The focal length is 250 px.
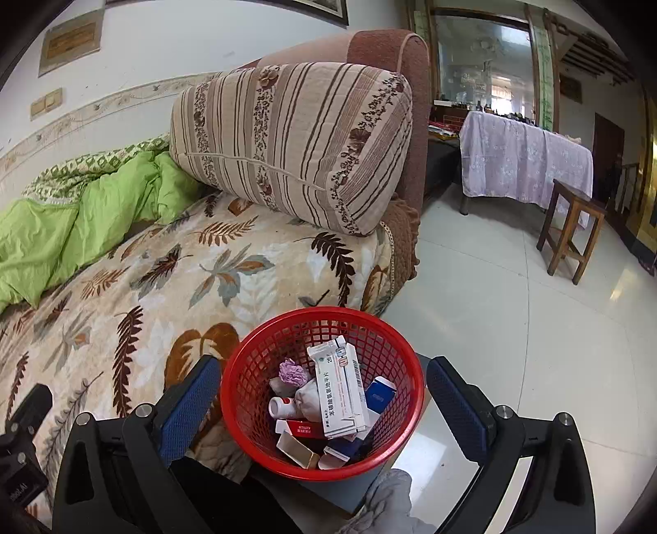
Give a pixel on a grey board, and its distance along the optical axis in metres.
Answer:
(328, 489), 0.276 metres

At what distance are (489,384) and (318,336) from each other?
637 mm

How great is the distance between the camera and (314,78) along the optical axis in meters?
0.336

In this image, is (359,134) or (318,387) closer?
(318,387)

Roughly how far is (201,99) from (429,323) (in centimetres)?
102.9

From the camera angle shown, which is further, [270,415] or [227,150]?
[227,150]

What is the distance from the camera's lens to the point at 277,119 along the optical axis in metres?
0.418

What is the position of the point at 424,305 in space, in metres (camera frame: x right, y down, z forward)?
(0.385, 0.084, 0.915)

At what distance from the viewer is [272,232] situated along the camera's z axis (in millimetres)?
516

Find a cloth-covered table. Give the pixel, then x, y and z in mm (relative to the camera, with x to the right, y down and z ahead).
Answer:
(521, 160), at (1258, -787, 1091)

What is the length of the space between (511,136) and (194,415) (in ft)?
6.027

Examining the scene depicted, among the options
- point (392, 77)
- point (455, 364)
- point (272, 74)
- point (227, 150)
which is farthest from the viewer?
point (455, 364)

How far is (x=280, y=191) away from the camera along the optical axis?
0.520 metres

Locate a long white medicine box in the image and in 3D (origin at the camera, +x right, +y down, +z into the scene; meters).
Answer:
[341,385], at (0.020, 0.119, 0.278)

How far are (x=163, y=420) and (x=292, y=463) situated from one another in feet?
0.791

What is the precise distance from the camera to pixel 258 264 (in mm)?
423

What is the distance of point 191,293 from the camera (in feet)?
1.220

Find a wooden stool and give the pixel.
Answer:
(570,230)

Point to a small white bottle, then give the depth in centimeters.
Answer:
(281,407), 29.1 centimeters

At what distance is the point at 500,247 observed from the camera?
3.981 ft

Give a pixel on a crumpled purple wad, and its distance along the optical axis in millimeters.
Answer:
[292,371], 302 millimeters

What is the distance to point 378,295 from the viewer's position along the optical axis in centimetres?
52.9

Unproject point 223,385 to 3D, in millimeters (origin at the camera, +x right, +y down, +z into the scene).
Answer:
(-106, 107, 237)
